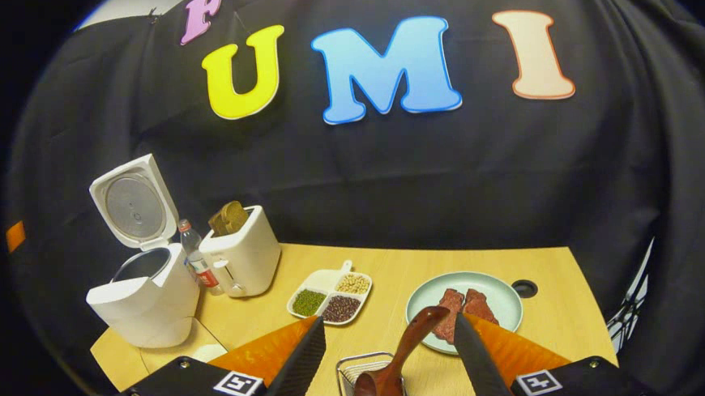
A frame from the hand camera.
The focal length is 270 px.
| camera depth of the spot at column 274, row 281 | 0.574 meters |
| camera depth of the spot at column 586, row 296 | 0.287 meters |
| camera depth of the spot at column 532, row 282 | 0.374 meters |
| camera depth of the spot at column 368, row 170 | 0.648 meters |
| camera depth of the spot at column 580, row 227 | 0.490 meters |
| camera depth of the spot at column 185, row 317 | 0.406 meters |
